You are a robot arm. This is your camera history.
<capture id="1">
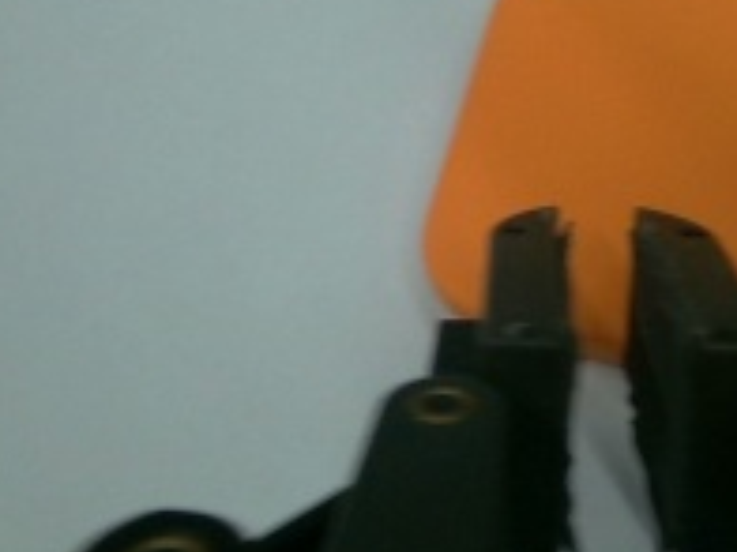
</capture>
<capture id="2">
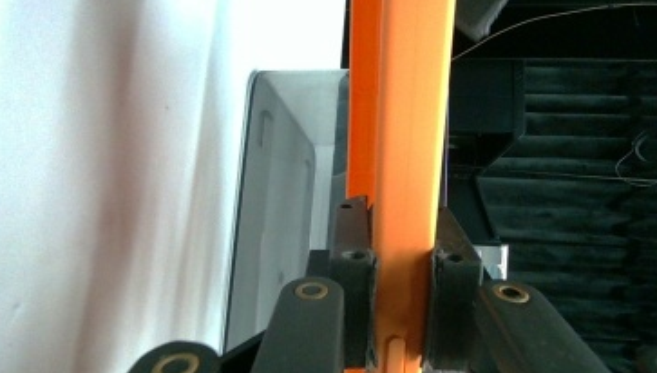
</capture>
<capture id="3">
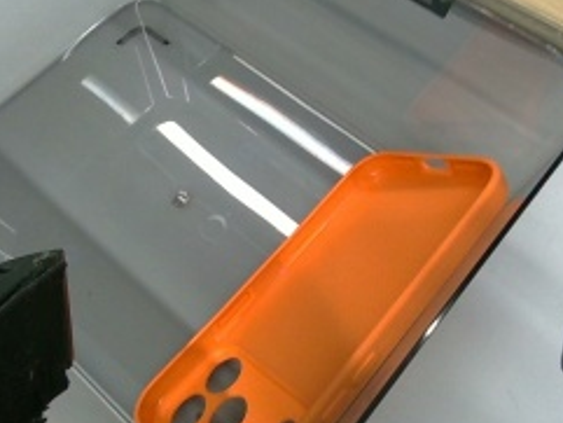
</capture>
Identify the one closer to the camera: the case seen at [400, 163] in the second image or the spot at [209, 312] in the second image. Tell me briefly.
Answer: It's the case seen at [400, 163] in the second image.
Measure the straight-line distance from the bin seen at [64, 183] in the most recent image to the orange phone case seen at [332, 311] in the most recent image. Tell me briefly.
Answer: About 143 mm.
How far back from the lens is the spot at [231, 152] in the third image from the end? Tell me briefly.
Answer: 158 mm or so.
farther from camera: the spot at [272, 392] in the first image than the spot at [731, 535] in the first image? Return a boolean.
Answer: True
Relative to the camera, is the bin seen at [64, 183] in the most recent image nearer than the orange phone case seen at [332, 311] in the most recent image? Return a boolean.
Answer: False
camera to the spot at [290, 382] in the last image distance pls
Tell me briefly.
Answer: Estimated at 175 mm.
